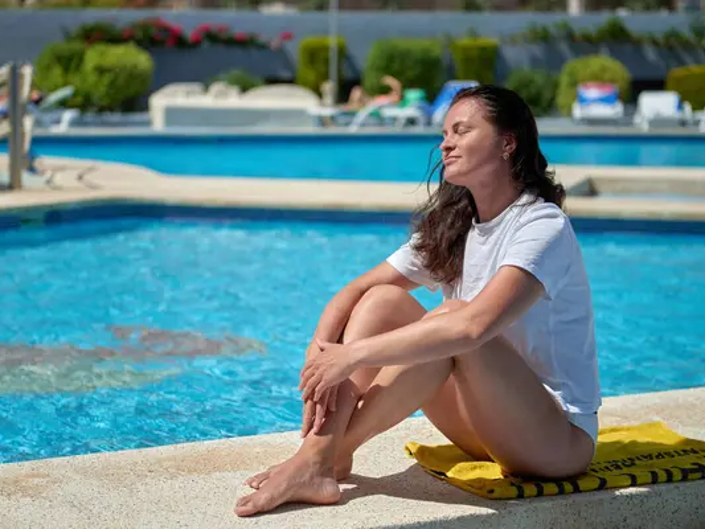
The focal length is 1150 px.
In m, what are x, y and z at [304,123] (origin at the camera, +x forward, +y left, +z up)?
(17.61, 0.73, 2.15)

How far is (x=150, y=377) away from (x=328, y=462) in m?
2.42

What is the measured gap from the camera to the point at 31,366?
500 centimetres

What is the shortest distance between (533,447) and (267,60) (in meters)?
22.1

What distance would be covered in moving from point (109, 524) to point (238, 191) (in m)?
7.33

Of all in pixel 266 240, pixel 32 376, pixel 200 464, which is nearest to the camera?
pixel 200 464

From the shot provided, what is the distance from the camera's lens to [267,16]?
2424cm

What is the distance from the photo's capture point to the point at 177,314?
243 inches

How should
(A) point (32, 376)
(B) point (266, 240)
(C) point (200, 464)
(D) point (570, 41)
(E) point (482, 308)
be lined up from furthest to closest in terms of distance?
(D) point (570, 41) > (B) point (266, 240) > (A) point (32, 376) > (C) point (200, 464) > (E) point (482, 308)

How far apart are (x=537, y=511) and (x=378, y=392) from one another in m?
0.46

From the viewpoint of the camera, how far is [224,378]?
193 inches

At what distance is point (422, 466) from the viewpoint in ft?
9.33

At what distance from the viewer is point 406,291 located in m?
2.81

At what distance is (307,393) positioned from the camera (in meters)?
2.51

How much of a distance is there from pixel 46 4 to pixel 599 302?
2021 centimetres

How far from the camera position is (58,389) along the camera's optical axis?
4650 mm

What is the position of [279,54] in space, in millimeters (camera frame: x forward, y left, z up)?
(24112, 1520, 4379)

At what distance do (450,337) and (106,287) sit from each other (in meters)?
4.77

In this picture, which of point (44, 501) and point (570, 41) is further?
point (570, 41)

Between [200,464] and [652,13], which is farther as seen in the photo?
[652,13]

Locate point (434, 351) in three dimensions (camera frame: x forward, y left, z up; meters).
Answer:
(2.42, -0.17, -0.18)

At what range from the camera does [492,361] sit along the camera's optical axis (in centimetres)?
250
